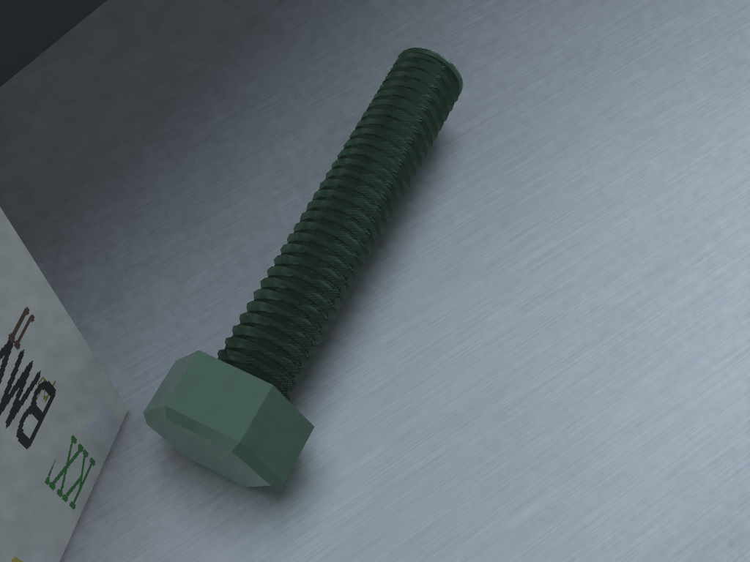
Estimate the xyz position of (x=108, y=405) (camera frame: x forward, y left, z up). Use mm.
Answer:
(227, 60, -28)

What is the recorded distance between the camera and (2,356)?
0.17 m

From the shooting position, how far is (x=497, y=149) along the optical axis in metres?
0.28

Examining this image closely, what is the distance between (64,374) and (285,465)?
51 mm

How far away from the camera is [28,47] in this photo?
0.935 feet

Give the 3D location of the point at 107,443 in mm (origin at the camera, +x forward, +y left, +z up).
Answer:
(233, 62, -38)

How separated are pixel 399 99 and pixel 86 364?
102mm

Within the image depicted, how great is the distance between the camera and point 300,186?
0.27 m

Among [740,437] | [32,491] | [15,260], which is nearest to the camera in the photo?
[15,260]

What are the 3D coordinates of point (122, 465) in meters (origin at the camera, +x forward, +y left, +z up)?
(0.235, 0.059, -0.043)

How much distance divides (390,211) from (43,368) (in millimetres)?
95

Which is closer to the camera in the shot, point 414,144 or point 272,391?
point 272,391

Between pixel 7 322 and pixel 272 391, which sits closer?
pixel 7 322

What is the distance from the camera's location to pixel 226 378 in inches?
8.34

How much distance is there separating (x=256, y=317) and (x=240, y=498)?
0.04 meters

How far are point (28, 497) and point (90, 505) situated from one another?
0.03 meters

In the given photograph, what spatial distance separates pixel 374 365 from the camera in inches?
9.72

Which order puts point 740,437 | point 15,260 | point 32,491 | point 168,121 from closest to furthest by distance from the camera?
1. point 15,260
2. point 32,491
3. point 740,437
4. point 168,121

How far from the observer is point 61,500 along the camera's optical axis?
216 millimetres

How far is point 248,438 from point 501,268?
86mm

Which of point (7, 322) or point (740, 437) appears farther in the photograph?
point (740, 437)

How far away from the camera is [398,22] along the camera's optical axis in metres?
0.30

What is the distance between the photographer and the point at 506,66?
0.29 m
